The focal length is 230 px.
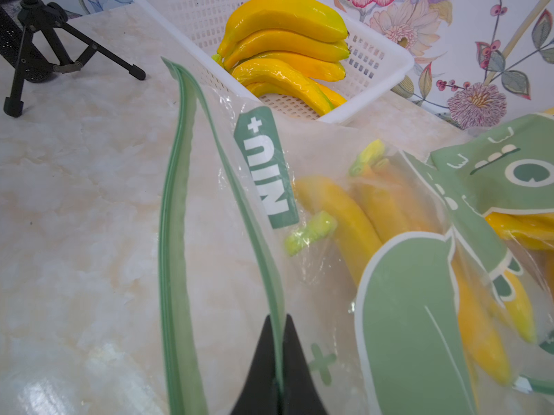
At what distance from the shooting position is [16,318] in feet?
0.694

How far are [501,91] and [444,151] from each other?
0.183 meters

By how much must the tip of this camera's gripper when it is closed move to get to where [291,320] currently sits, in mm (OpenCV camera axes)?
(3, -6, -5)

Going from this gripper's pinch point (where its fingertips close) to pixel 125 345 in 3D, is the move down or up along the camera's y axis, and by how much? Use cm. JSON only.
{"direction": "down", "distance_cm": 6.6}

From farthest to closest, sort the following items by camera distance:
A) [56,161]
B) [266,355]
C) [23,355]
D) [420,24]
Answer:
[420,24]
[56,161]
[23,355]
[266,355]

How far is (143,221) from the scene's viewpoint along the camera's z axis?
0.882 ft

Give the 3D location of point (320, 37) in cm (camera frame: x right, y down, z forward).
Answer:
(5.9, -21.4, 30.4)

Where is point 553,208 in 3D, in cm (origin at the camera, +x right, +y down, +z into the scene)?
(28.9, 0.1, 23.6)

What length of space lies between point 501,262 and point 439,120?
13.72 inches

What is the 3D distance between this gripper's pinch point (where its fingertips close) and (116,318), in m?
0.200

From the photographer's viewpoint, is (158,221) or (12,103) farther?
(12,103)

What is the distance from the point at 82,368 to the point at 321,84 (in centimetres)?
41.8

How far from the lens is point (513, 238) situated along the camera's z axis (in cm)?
26.4

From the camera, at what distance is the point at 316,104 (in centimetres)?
34.5

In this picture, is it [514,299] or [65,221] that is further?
[65,221]

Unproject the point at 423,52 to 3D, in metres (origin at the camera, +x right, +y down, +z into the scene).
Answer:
(0.279, -0.274, 0.424)

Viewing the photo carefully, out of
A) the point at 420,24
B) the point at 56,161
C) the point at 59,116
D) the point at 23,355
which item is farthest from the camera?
the point at 420,24

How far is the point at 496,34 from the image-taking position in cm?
35.3

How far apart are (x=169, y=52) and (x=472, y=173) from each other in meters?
0.536

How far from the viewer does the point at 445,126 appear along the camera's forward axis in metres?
0.429

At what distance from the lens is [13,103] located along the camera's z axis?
1.014 ft

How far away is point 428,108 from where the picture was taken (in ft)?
1.567

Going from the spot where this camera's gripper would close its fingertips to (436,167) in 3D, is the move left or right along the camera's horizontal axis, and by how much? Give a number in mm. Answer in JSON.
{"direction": "right", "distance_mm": 233}

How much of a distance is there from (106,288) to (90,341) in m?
0.042

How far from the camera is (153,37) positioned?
1.492ft

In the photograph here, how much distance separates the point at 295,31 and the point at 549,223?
0.370 metres

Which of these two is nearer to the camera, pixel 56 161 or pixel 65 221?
pixel 65 221
